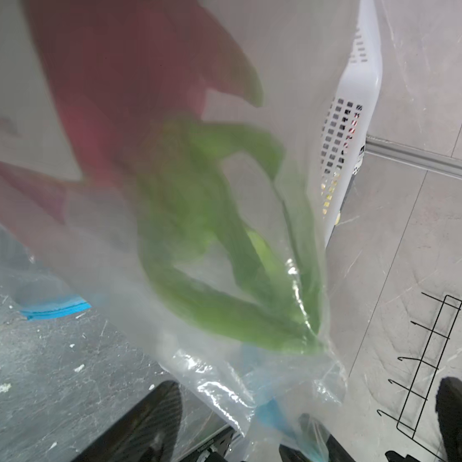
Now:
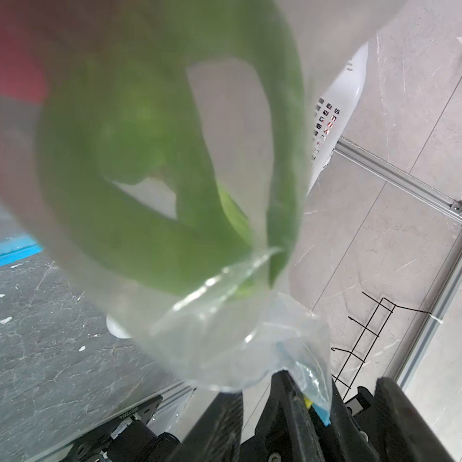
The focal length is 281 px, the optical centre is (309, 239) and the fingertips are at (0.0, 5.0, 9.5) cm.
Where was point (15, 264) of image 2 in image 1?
[79, 314]
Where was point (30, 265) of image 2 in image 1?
[91, 313]
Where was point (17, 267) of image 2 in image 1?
[81, 317]
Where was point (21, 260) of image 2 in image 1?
[84, 310]
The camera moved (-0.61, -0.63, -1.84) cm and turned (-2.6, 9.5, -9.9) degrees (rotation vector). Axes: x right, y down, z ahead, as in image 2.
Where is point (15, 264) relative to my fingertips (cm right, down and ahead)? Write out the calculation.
Match in image 1: (79, 314)
Lens distortion: small
With the camera's turn undone = (79, 314) rotated by (2.6, -9.5, 9.9) degrees = (-20, 261)
Shift in x = -20 - 15 = -35 px
Pixels from centre = -20 - 309 = -329 px
Depth = (focal length * move right - pixels from centre * move ahead) / shift = (281 * (-0.61) - (-329) * (-1.84)) / (-35) = (-171.41 - 605.36) / (-35) = -776.77 / (-35) = 22.2 cm
Right of the camera ~ -23.4 cm
Down from the camera ~ 1.9 cm
Offset = (right, down, depth) - fingertips = (-23.4, 1.9, 22.2) - (0.0, 5.0, 9.5) = (-23.4, -3.1, 12.7) cm
Between the fingers? no
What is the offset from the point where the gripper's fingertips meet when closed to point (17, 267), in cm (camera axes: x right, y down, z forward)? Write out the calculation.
Match in image 1: (81, 317)
Lens distortion: small
With the camera's turn undone = (81, 317) rotated by (2.6, -9.5, 9.9) degrees = (-18, 265)
Shift in x = -18 - 17 = -35 px
Pixels from centre = -18 - 309 = -327 px
Depth = (focal length * move right - pixels from centre * move ahead) / shift = (281 * (-0.61) - (-327) * (-1.84)) / (-35) = (-171.41 - 601.68) / (-35) = -773.09 / (-35) = 22.1 cm
Right of the camera ~ -23.1 cm
Down from the camera ~ 2.1 cm
Offset = (right, down, depth) - fingertips = (-23.1, 2.1, 22.1) - (0.0, 5.0, 9.5) = (-23.1, -2.9, 12.6) cm
Between the fingers? no
